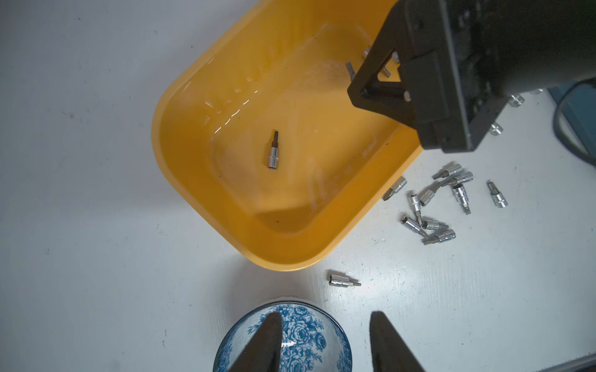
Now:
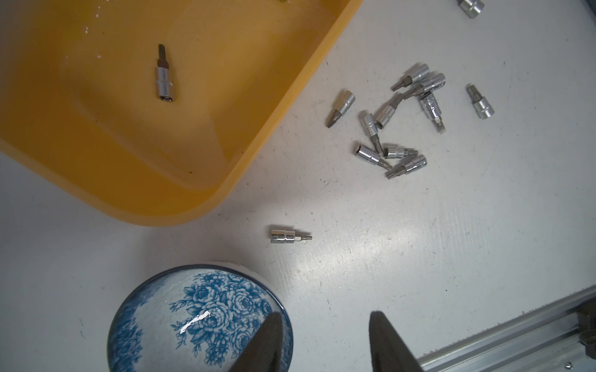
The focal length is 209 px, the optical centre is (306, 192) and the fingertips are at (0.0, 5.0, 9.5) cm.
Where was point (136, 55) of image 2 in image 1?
[257, 134]
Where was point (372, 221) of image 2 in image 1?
[408, 276]
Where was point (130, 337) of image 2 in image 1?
[227, 352]
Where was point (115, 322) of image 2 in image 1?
[225, 339]
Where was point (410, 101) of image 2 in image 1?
[445, 188]
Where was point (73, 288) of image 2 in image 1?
[166, 302]
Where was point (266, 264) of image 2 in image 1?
[320, 301]
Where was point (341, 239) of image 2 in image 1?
[382, 288]
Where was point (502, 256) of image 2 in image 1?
[509, 320]
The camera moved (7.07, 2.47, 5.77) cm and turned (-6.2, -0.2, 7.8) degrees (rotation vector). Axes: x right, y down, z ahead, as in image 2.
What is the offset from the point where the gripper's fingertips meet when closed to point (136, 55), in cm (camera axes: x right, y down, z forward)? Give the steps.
Same point in image 1: (257, 134)
Lens distortion: small
Without the rotation = (257, 134) rotated by (6.2, 0.2, -7.8) degrees = (247, 116)
Disparity in x = 247 - 136 = 111 px
Pixels from centre = 247 - 306 = -59 px
Depth = (focal length * move right - pixels from centre * move ahead) / disparity = (209 * 7.07 - (-59) * 5.77) / 111 = (1477.63 - (-340.43)) / 111 = 1818.06 / 111 = 16.4 cm
Right of the camera ≈ -13.4 cm
Down from the camera ≈ -10.1 cm
Offset = (right, down, depth) - fingertips = (-13.4, -10.1, 16.4) - (0.0, 5.0, 9.5) = (-13.4, -15.1, 6.9) cm
Is that point where the fingertips would close? no
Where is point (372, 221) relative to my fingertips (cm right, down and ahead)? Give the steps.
Same point in image 1: (408, 276)
Lens distortion: small
Without the rotation = (408, 276) rotated by (6.2, 0.2, -7.8) degrees = (414, 237)
Disparity in x = 414 - 372 = 42 px
Pixels from centre = 414 - 306 = 108 px
Depth = (focal length * move right - pixels from centre * move ahead) / disparity = (209 * 7.07 - 108 * 5.77) / 42 = (1477.63 - 623.16) / 42 = 854.47 / 42 = 20.3 cm
Right of the camera ≈ 6.4 cm
Down from the camera ≈ 2.6 cm
Offset = (right, down, depth) - fingertips = (6.4, 2.6, 20.3) - (0.0, 5.0, 9.5) = (6.4, -2.4, 10.8) cm
Is that point where the fingertips would close? no
